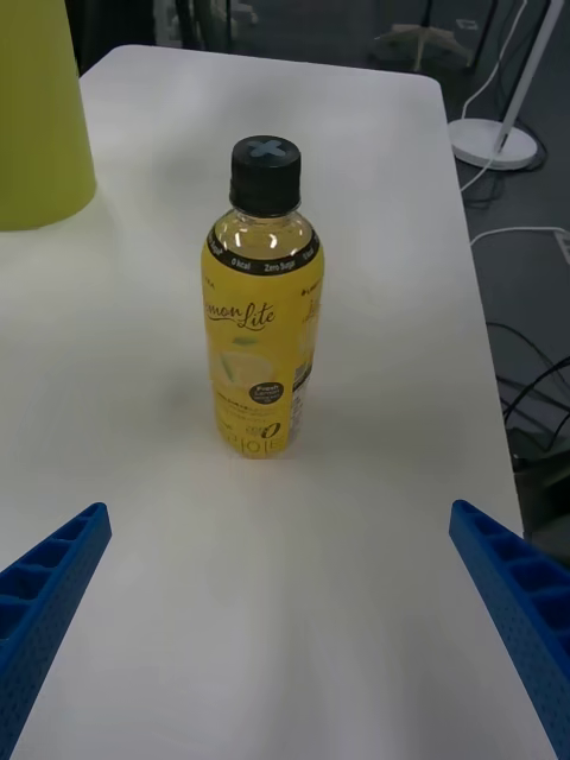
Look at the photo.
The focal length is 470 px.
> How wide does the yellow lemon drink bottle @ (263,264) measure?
Around 6.0 centimetres.
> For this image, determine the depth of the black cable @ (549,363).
Around 141.5 centimetres.
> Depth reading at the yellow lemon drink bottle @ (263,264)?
Around 21.1 centimetres.
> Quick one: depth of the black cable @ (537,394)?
Around 133.5 centimetres.
